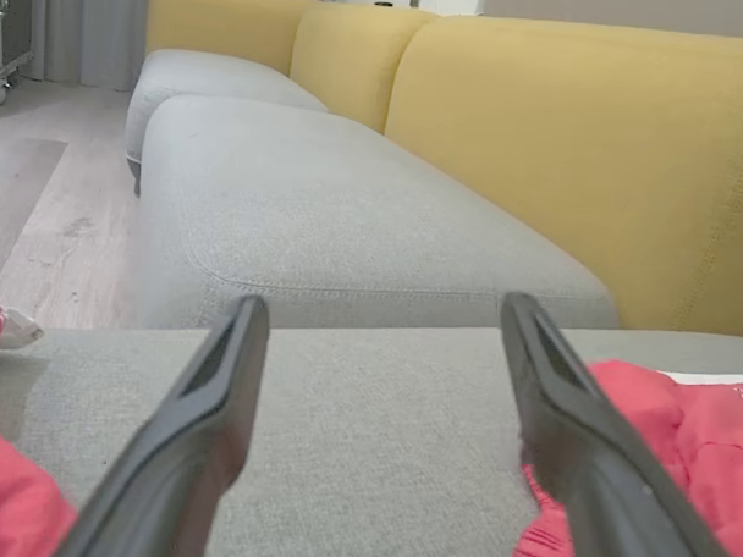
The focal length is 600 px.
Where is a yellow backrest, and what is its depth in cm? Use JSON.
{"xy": [692, 152], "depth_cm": 74.0}
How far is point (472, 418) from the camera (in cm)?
33.8
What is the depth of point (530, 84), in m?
1.05
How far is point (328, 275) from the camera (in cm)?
60.4
